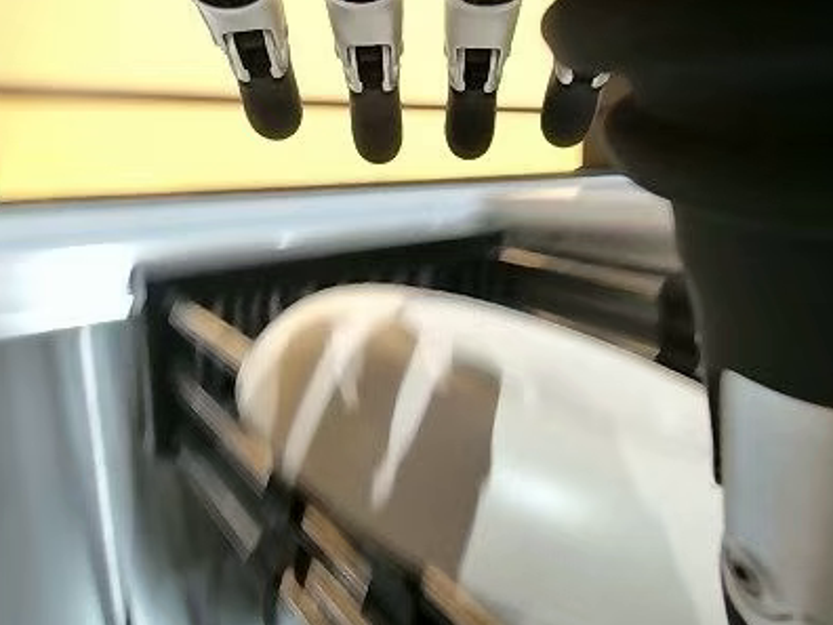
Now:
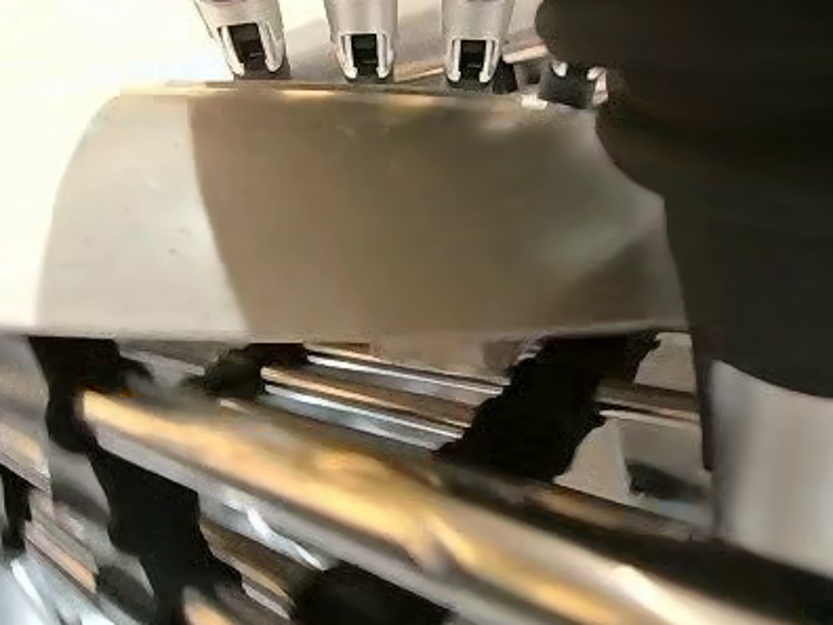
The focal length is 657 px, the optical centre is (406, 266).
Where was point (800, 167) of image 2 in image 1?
on the gripper
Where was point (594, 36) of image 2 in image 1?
on the gripper
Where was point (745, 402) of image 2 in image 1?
on the gripper
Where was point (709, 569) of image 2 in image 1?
on the gripper
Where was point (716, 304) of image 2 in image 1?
on the gripper
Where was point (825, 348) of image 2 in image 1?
on the gripper
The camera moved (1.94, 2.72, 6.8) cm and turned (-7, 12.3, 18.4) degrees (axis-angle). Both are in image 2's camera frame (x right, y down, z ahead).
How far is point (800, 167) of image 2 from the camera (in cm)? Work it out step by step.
Match in image 1: it moves with the camera, so can't triangulate
Estimated depth ≈ 5.5 cm
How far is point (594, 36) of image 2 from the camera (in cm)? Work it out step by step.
Match in image 1: it moves with the camera, so can't triangulate
Estimated depth ≈ 6.2 cm
